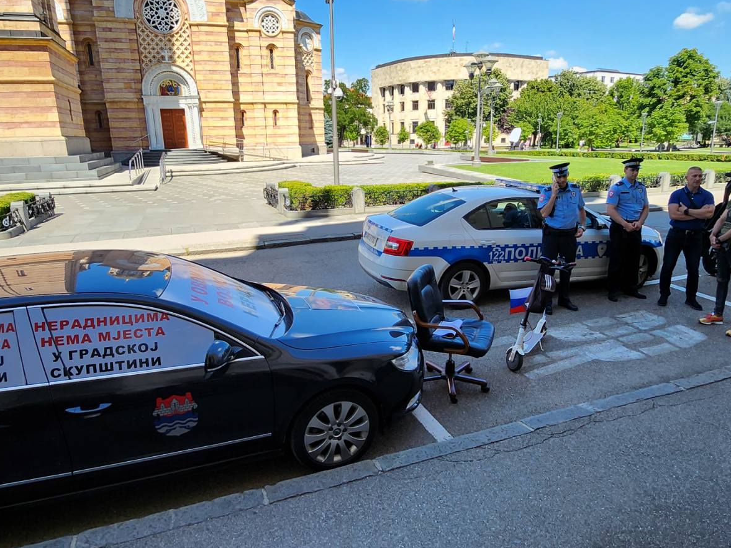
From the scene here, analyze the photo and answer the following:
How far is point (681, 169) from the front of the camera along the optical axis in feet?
99.8

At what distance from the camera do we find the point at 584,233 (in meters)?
7.55

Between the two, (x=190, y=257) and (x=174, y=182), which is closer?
(x=190, y=257)

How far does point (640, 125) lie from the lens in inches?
2628

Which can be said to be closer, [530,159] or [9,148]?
[9,148]

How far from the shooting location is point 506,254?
7230 millimetres

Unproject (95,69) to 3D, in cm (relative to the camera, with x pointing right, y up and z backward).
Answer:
(-1948, 1479, -3668)

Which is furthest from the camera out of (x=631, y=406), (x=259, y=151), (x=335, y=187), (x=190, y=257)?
(x=259, y=151)

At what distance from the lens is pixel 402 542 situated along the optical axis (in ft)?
9.88

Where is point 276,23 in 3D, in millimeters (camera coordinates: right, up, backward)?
(-7120, 20018, -40321)

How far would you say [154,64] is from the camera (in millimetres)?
37028

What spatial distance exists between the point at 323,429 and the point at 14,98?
2589 cm

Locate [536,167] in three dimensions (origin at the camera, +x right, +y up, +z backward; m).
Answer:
(11.30, 7.01, -33.04)

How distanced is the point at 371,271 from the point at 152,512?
4.42 m

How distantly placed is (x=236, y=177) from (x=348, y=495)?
92.0 feet

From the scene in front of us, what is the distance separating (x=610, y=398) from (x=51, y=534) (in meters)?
4.54

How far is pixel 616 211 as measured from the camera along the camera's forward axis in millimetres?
7112

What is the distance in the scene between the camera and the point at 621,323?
21.8 ft

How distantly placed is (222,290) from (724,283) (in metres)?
6.11

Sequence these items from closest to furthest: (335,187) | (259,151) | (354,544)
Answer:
(354,544), (335,187), (259,151)

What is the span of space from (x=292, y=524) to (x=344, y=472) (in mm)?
576

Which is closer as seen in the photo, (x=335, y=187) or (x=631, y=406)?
(x=631, y=406)

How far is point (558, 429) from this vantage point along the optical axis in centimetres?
418
